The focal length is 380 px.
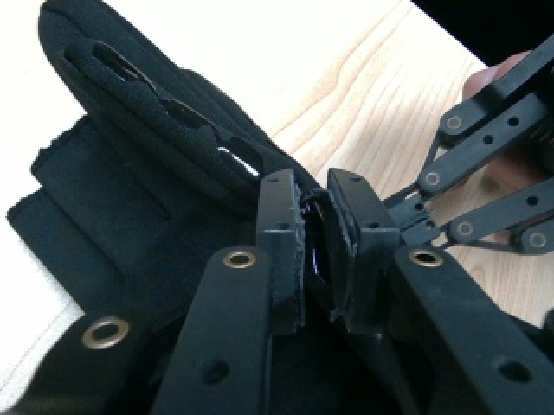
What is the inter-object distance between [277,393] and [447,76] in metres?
0.26

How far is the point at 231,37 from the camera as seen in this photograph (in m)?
0.21

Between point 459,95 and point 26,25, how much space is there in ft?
0.88

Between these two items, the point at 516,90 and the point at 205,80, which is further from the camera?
the point at 205,80

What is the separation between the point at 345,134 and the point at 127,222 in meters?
0.13

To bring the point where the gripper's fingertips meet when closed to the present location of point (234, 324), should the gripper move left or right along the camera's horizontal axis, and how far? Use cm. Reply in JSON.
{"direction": "left", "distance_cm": 1.9}

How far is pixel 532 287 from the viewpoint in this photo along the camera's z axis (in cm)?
20.8

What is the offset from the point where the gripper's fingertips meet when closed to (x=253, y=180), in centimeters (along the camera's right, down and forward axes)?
(-2.0, -1.1, 2.0)

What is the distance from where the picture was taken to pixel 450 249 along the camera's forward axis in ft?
0.64

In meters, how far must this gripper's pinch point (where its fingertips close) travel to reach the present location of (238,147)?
0.04

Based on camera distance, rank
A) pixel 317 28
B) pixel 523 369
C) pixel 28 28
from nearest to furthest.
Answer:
pixel 523 369 < pixel 28 28 < pixel 317 28

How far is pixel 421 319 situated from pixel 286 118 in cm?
15.2

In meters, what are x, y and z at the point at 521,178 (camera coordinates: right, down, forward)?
(0.100, -0.012, 0.151)

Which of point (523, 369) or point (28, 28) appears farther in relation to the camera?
point (28, 28)

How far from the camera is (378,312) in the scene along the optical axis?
8.4 centimetres

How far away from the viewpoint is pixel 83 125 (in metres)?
0.15

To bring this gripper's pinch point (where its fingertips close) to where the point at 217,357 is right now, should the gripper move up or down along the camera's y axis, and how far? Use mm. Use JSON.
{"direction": "down", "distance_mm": 19}

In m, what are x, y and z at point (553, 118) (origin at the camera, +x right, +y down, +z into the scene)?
(0.097, -0.031, 0.129)

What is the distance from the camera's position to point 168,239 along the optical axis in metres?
0.14

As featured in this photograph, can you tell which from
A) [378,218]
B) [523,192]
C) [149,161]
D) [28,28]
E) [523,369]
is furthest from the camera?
[28,28]

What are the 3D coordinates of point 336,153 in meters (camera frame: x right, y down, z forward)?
(0.032, -0.029, 0.200)

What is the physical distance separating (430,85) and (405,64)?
23mm

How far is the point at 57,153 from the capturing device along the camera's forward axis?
0.14 metres

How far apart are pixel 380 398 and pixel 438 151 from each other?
9.7cm

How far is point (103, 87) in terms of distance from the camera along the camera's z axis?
117 mm

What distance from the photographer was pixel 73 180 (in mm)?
135

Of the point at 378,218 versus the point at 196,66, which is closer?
the point at 378,218
